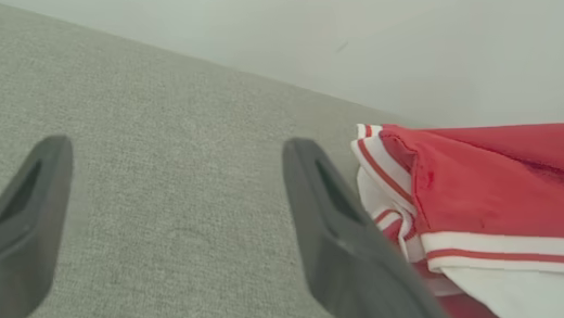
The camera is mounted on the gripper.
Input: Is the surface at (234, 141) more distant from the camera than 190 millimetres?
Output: yes
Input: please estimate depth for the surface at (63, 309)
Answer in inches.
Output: The camera is 8.0 inches from the surface at (63, 309).
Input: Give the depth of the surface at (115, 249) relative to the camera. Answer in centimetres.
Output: Roughly 23.7 centimetres from the viewpoint.
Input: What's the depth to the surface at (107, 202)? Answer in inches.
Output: It's roughly 10.2 inches from the lens.
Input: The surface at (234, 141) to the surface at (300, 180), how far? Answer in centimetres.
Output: It's about 25.5 centimetres.
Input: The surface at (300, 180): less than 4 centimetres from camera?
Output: no
